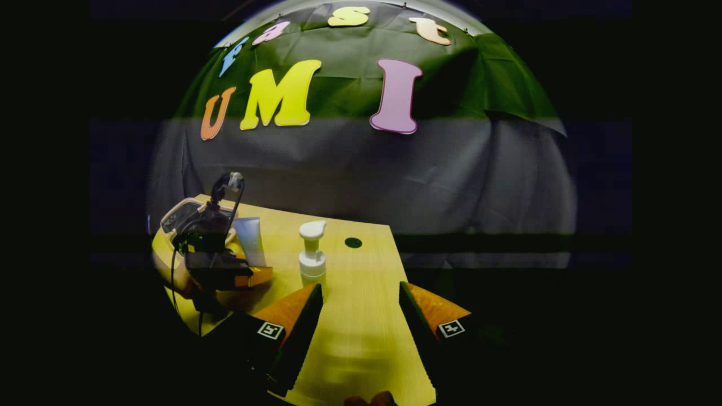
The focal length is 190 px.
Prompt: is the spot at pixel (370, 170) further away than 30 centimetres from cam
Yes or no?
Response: Yes

